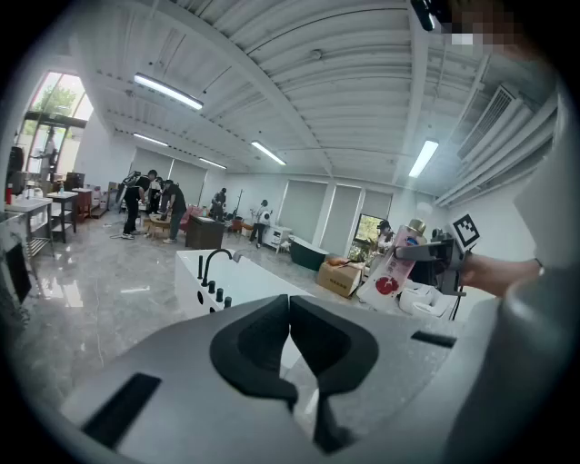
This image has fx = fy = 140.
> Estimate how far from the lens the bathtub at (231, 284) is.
Depth: 1.66m.
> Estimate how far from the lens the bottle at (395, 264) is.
Depth: 0.23m.
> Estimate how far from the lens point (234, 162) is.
Depth: 5.04m.
